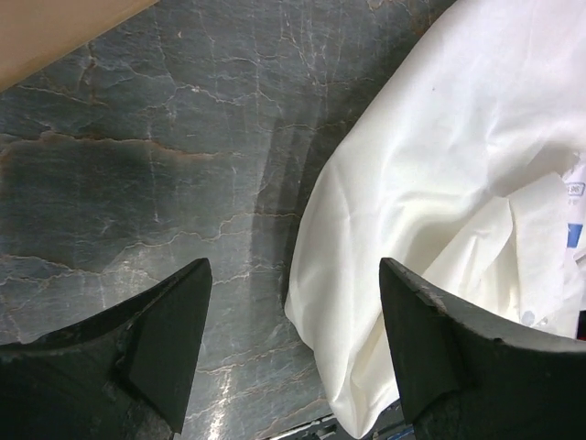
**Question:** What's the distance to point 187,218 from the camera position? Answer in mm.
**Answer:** 169

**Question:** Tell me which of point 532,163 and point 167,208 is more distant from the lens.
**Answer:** point 532,163

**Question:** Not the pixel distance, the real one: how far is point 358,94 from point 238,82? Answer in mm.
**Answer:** 83

